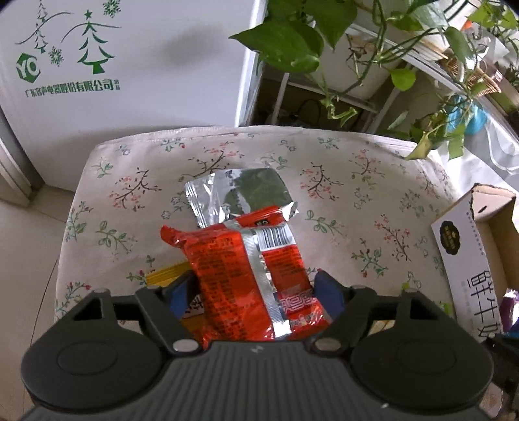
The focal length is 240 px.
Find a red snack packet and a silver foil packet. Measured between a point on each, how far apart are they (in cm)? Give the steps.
Red snack packet: pixel (256, 296), depth ≈ 12.5 cm
Silver foil packet: pixel (224, 195), depth ≈ 19.5 cm
Difference across the image ≈ 6.6 cm
Depth difference = 19.5 − 12.5 = 7.0 cm
Straight-line distance = √(difference across the image² + depth difference²) = √(6.6² + 7.0²) = 9.6 cm
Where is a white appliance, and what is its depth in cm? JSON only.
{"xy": [90, 72], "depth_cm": 20.4}
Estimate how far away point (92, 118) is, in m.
0.270
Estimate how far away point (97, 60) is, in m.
0.191
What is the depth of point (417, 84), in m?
0.335
